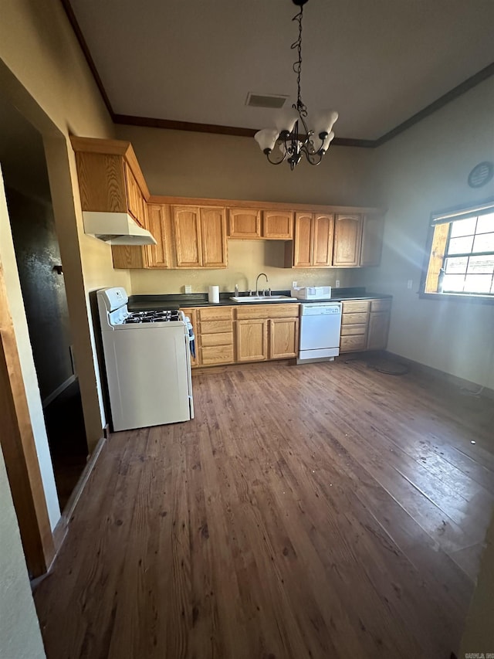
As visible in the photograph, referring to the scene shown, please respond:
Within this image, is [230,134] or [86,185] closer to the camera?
[86,185]

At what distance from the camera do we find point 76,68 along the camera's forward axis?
202 cm

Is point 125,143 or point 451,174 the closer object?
point 125,143

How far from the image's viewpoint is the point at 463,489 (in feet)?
5.39

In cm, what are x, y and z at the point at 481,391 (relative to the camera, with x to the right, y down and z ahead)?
(253, 67, 287)

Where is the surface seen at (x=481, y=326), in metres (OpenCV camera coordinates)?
(2.53, -0.03, 2.87)

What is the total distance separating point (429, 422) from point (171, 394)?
2305 mm

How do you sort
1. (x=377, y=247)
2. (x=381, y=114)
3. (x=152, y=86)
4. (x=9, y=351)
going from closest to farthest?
(x=9, y=351) < (x=152, y=86) < (x=381, y=114) < (x=377, y=247)

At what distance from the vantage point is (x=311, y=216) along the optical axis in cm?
388

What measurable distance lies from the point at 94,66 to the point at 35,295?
90.9 inches

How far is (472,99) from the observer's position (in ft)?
9.13

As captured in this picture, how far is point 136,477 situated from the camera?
1.78m

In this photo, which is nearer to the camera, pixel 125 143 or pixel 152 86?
pixel 125 143

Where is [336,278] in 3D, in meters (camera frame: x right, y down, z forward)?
(1.51, -0.86, 4.52)

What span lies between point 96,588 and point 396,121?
5.27m

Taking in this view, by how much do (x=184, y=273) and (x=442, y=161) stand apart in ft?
11.5

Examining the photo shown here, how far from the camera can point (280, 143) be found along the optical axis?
2461 millimetres

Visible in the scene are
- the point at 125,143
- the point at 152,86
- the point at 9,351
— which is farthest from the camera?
the point at 152,86

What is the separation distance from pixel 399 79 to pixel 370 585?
4.14m

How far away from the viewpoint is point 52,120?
1.53 metres

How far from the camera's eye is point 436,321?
11.0ft

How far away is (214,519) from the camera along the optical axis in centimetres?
146

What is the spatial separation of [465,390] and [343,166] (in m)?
3.58
